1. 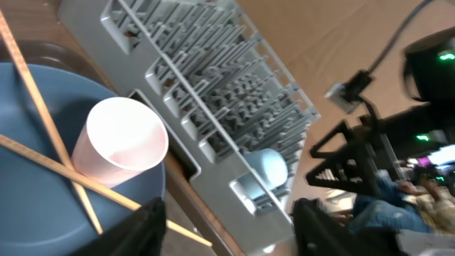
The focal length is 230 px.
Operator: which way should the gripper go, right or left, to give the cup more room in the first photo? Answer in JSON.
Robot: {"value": "right"}
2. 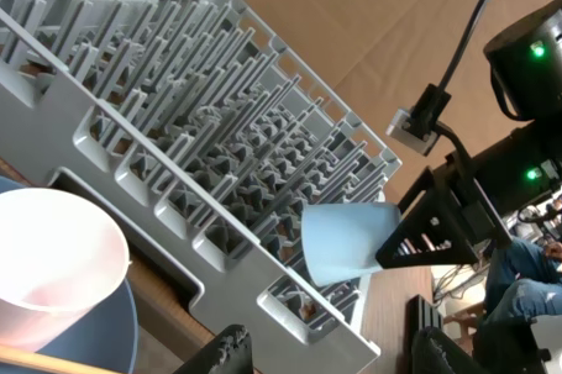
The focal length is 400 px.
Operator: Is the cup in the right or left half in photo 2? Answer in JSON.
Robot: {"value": "left"}
